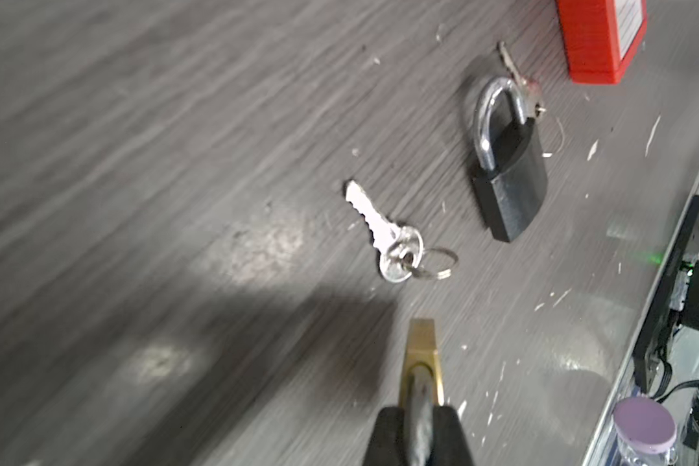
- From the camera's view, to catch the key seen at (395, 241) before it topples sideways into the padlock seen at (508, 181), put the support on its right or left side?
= right
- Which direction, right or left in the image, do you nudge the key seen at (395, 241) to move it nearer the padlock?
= right
